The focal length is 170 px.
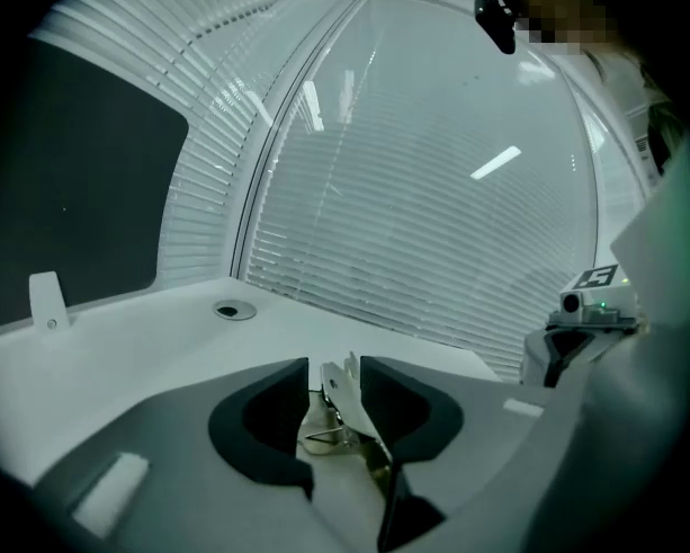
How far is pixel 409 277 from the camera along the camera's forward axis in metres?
0.400

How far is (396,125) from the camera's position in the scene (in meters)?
0.356

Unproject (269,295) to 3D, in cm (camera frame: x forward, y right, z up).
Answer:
(35.2, -16.5, -4.2)

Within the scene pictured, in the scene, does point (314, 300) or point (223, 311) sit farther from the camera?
point (314, 300)

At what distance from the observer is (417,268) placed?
1.298 ft

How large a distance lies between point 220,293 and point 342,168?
1.314ft

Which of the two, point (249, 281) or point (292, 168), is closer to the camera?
point (292, 168)

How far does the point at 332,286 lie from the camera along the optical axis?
424 mm

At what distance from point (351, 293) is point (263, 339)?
0.830 ft

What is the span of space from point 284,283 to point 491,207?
0.590 meters

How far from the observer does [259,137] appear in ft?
1.127

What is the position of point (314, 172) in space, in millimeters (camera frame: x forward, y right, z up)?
(395, -77, 268)

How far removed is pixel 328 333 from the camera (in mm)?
274

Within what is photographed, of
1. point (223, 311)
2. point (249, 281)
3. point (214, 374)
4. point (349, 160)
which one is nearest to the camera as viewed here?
point (214, 374)

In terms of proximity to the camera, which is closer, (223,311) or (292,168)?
(223,311)

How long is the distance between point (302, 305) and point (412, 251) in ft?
0.937

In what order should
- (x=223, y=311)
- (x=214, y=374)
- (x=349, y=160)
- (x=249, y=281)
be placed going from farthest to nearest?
(x=249, y=281) > (x=349, y=160) > (x=223, y=311) > (x=214, y=374)

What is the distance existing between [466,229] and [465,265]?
91 mm

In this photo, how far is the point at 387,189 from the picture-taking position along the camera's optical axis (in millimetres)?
382

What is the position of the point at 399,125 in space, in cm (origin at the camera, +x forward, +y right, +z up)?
(35.5, 14.6, 40.1)

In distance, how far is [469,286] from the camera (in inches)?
15.11

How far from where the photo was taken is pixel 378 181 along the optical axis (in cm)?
38.2

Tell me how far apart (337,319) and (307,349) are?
0.132 m
